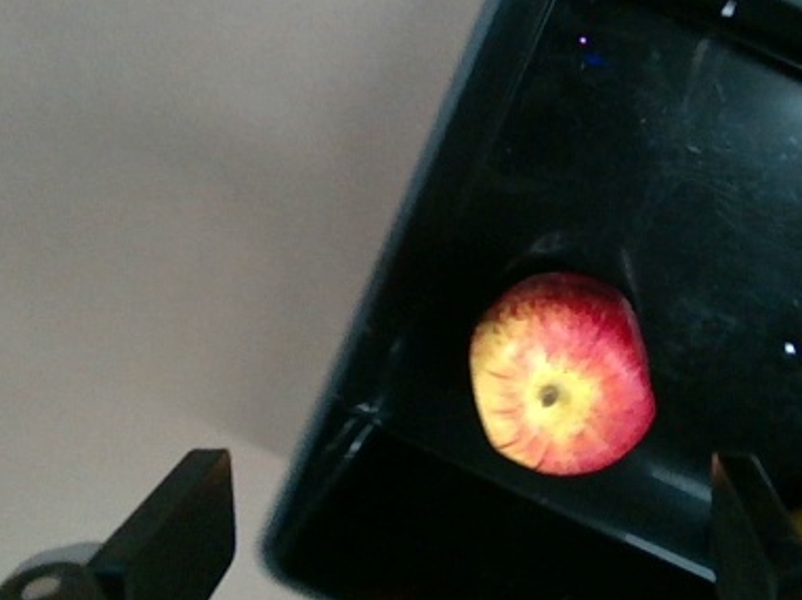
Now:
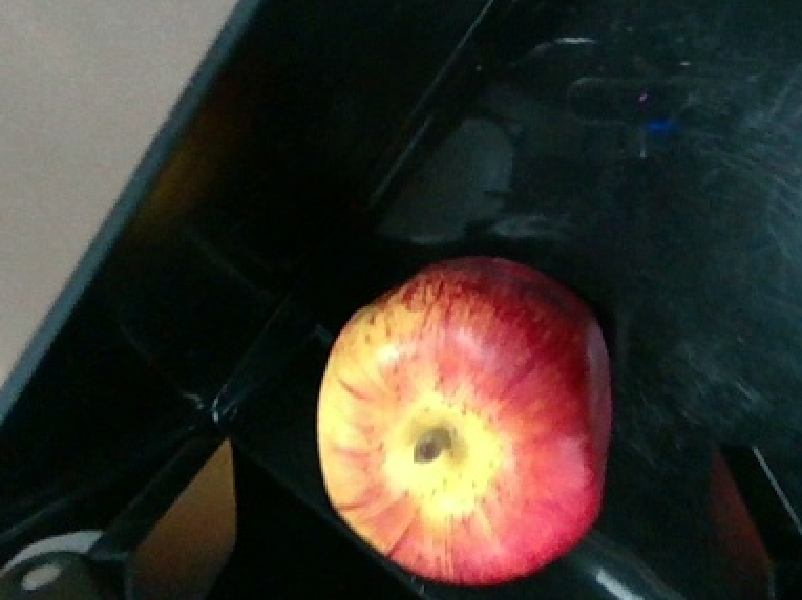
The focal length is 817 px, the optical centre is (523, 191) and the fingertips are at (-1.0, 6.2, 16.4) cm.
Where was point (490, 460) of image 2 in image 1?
[586, 395]
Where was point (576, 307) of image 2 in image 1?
[610, 291]
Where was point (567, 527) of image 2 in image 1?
[640, 423]
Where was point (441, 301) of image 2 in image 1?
[536, 310]
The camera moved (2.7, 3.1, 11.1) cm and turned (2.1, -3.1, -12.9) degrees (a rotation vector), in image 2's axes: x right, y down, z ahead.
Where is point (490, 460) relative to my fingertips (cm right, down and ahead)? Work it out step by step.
In image 1: (586, 395)
Lens distortion: small
Without the rotation = (586, 395) rotated by (-2.1, 3.1, 12.9) degrees = (580, 442)
Parallax in x = 580 − 490 = 90 px
Pixels from centre = 580 − 523 = 57 px
Depth = (focal length × move right − pixels from centre × move ahead) / parallax = (817 × 2.7 − 57 × 11.1) / 90 = (2205.9 − 632.7) / 90 = 1573.2 / 90 = 17.5 cm
Right of the camera = (x − centre x) × depth / focal length = (490 − 523) × 17.5 / 817 = -0.7 cm
Down from the camera = (y − centre y) × depth / focal length = (460 − 191) × 17.5 / 817 = 5.8 cm
From the fingertips = (right, down, depth) − fingertips = (-0.7, 5.8, 17.5) − (-1.0, 6.2, 16.4) = (0.3, -0.4, 1.1) cm
Would the fingertips close on that exact spot? maybe
